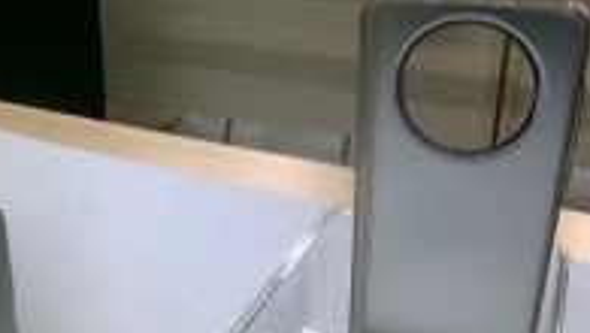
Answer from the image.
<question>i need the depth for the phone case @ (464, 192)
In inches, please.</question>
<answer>10</answer>
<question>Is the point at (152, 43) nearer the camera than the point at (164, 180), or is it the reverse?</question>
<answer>point at (164, 180)</answer>
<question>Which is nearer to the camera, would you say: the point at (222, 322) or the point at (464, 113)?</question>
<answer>point at (222, 322)</answer>
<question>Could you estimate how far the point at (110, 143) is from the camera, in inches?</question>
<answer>24</answer>
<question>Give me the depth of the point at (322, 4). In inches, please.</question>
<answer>61</answer>
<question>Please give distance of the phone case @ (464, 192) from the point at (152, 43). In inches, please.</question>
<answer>64</answer>
